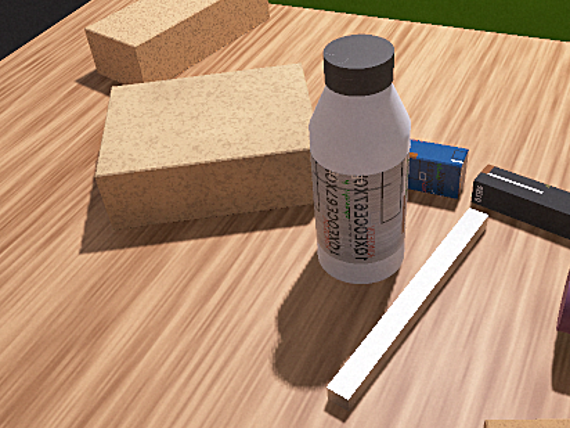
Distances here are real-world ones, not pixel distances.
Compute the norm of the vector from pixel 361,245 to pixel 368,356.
Around 56 mm.

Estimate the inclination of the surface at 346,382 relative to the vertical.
Around 90 deg.

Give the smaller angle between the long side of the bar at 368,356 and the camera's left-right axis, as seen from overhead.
Around 53 deg.

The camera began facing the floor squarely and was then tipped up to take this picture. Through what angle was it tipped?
Around 49 deg.

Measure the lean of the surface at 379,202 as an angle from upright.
Around 0 deg.

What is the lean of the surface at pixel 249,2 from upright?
Around 0 deg.

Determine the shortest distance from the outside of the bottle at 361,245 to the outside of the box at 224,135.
Around 23 mm.

